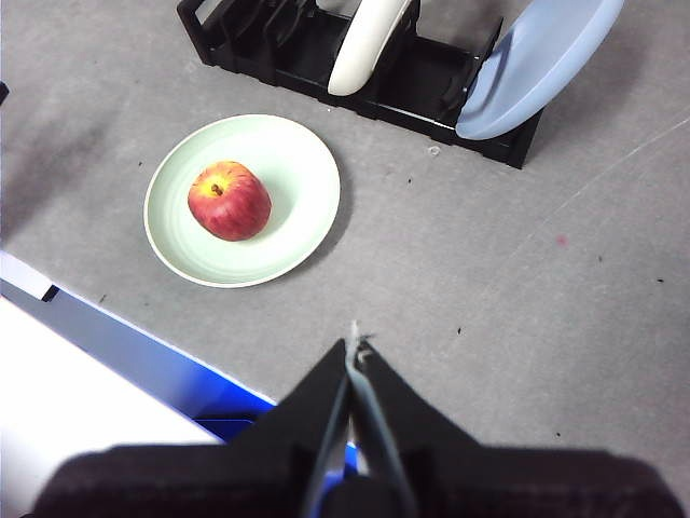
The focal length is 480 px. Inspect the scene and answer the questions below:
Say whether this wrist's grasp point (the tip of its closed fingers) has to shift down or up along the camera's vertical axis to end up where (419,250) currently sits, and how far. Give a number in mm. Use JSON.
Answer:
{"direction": "up", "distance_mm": 32}

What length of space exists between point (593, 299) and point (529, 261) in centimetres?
6.3

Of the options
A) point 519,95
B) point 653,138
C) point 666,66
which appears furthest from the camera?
point 666,66

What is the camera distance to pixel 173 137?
55.5 cm

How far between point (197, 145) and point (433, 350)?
327mm

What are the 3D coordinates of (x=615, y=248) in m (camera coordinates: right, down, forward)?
(0.244, -0.008, 0.456)

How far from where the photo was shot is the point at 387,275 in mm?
468

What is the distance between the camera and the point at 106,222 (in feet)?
1.696

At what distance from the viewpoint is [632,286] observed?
0.441m

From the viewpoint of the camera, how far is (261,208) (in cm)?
46.0

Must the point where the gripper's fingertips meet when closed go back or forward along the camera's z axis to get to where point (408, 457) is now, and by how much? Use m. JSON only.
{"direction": "back", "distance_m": 0.063}

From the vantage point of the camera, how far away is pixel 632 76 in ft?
1.742

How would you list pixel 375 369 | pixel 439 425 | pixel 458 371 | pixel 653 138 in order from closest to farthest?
1. pixel 439 425
2. pixel 375 369
3. pixel 458 371
4. pixel 653 138

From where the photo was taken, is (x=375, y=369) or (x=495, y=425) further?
(x=495, y=425)

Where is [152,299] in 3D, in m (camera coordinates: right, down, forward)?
(-0.197, 0.041, 0.477)

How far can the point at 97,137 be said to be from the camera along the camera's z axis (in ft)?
1.851

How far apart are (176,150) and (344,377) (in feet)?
1.540

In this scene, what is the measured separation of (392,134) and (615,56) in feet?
0.867

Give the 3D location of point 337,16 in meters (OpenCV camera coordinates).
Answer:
(-0.019, -0.288, 0.585)

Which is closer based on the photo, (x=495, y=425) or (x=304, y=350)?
(x=495, y=425)

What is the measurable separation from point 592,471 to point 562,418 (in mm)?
393

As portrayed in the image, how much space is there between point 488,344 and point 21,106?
610 mm

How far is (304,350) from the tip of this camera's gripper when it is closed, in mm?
322

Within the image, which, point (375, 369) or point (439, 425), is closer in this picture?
point (439, 425)

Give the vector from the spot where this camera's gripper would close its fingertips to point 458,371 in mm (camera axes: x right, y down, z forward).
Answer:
(92, 74, 293)

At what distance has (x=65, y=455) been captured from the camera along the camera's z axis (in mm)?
426

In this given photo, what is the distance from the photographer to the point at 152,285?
0.483m
